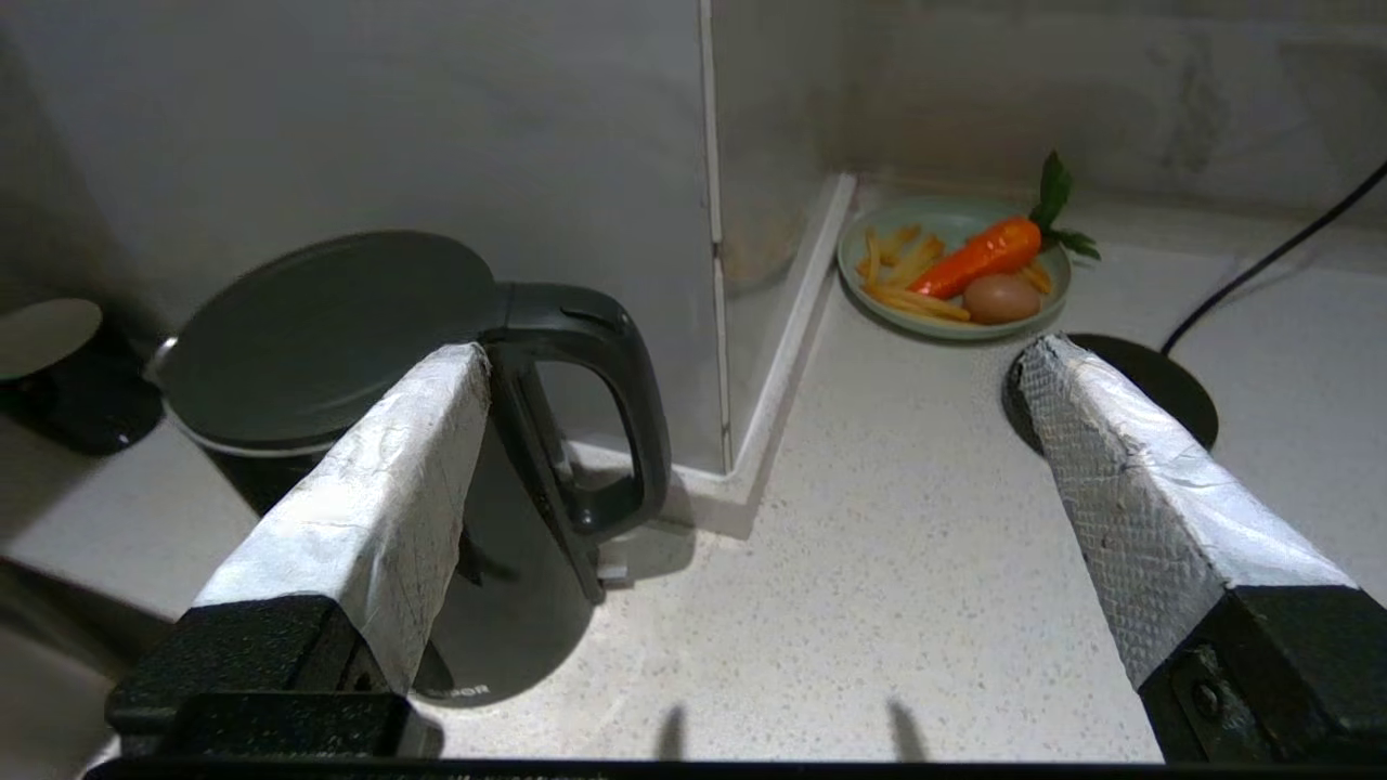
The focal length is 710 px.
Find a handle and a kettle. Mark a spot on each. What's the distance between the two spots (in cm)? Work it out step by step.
Handle: at (570, 326), depth ~ 28.1 cm
Kettle: at (300, 342), depth ~ 26.5 cm
Gap in the image plane ~ 10.0 cm
Depth gap = 28.1 - 26.5 = 1.6 cm
Total distance = sqrt(gap in the image plane**2 + depth gap**2) = sqrt(10.0**2 + 1.6**2) = 10.1 cm
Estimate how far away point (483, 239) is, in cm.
36.2
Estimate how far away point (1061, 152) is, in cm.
63.4
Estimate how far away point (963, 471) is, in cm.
49.5
